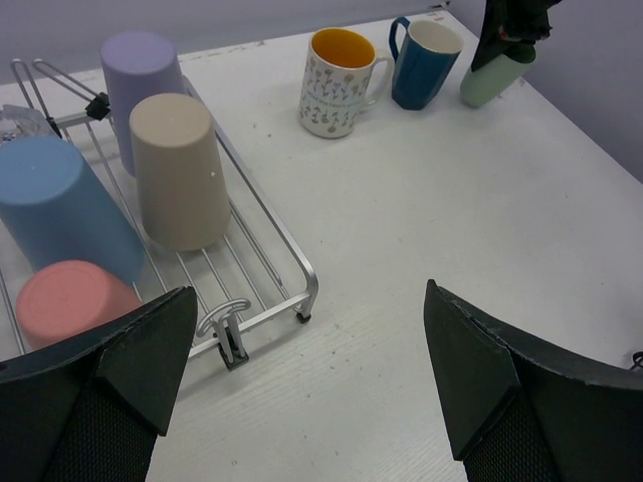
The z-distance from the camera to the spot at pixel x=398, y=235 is 49.7cm.
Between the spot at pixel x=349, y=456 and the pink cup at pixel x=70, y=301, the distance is 26.7cm.
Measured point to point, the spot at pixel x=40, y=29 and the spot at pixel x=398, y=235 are 54.1cm apart.
